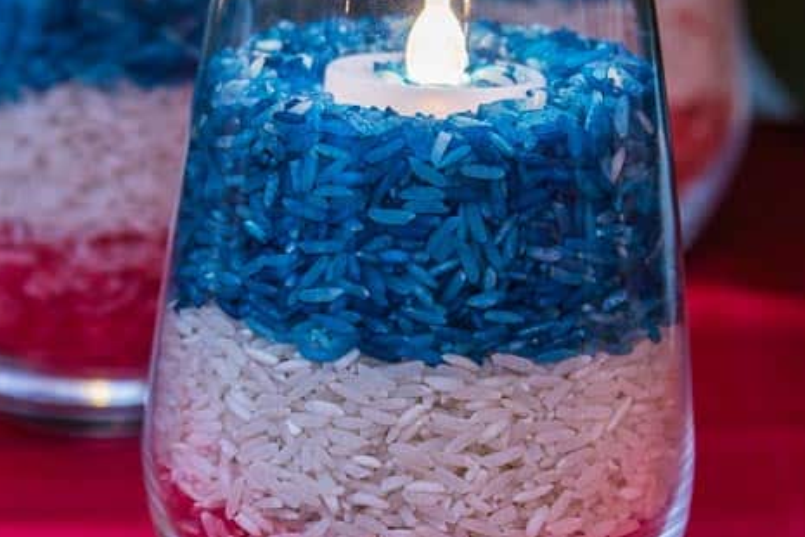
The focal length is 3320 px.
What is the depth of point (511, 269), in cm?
53.9
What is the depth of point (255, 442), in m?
0.550
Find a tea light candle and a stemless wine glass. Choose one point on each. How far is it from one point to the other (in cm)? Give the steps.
Tea light candle: pixel (433, 68), depth ≈ 55.6 cm
Stemless wine glass: pixel (421, 316), depth ≈ 53.6 cm
Offset across the image ≈ 4.0 cm
Depth offset = 55.6 - 53.6 = 2.0 cm
Straight-line distance = √(offset across the image² + depth offset²) = √(4.0² + 2.0²) = 4.5 cm
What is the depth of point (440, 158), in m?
0.537
